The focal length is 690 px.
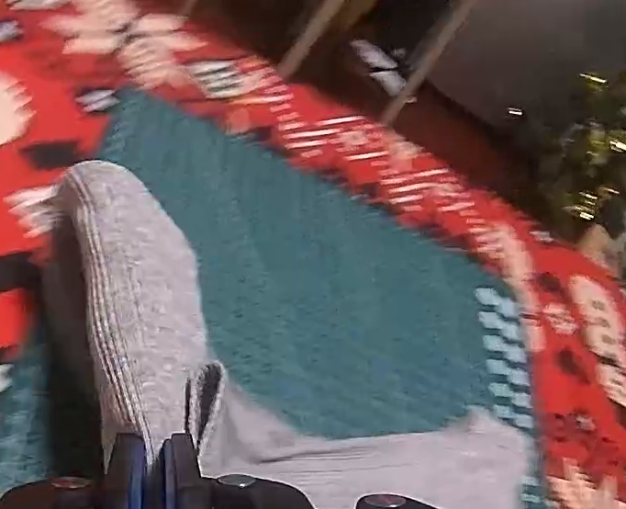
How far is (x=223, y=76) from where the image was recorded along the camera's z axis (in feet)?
1.374

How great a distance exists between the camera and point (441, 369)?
37.0 cm

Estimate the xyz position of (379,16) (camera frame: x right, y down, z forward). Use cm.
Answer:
(19.9, -63.4, 176.3)

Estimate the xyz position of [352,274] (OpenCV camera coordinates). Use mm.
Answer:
(22, 11, 373)

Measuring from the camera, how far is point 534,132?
1722mm

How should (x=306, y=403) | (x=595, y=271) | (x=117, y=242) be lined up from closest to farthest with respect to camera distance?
(x=117, y=242)
(x=306, y=403)
(x=595, y=271)

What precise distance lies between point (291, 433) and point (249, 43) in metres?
1.289

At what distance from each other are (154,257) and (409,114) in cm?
154.0

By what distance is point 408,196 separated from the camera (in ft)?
1.511

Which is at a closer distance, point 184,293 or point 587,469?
point 184,293

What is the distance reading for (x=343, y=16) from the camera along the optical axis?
5.678ft

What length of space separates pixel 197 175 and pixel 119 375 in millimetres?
193

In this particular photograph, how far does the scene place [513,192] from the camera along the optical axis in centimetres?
175.8

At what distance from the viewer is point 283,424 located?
0.912 ft

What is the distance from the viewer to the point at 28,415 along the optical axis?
0.724ft

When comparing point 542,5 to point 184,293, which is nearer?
point 184,293

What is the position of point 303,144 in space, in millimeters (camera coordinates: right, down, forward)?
(-5, -68, 427)

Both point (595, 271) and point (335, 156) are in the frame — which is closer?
point (335, 156)

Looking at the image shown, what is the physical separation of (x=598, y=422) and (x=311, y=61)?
4.135 ft

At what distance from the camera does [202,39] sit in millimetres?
433

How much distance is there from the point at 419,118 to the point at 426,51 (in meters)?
0.346

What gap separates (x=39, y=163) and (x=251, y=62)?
7.73 inches

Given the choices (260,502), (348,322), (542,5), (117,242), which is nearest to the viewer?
(260,502)
